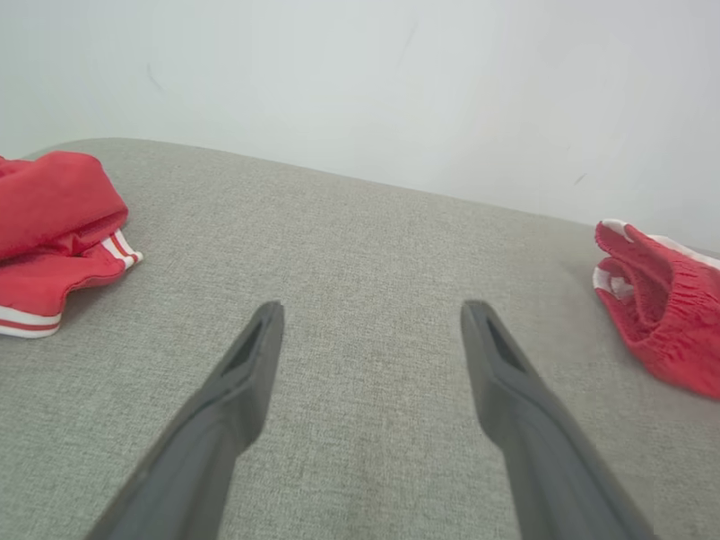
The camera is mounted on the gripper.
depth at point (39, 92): 60 centimeters.
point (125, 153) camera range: 42 centimeters.
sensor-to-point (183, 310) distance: 24 centimeters.
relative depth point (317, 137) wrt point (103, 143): 14 centimeters.
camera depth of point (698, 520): 18 centimeters.
